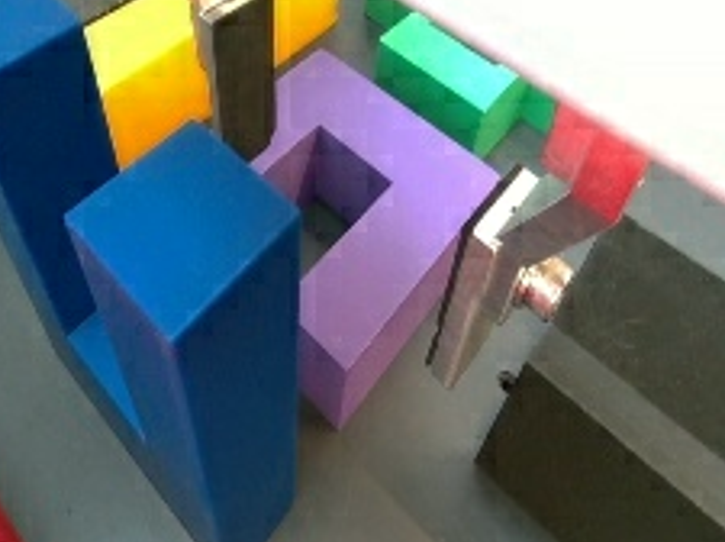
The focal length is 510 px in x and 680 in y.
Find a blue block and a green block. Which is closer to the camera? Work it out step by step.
Blue block: at (191, 259), depth ≈ 8.5 cm
Green block: at (465, 95), depth ≈ 23.0 cm
Compare the depths: 8.5 < 23.0
Closer to the camera: blue block
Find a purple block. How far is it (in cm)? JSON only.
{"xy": [407, 191], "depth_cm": 19.9}
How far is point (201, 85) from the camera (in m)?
0.250
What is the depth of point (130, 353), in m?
0.099
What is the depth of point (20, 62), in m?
0.111
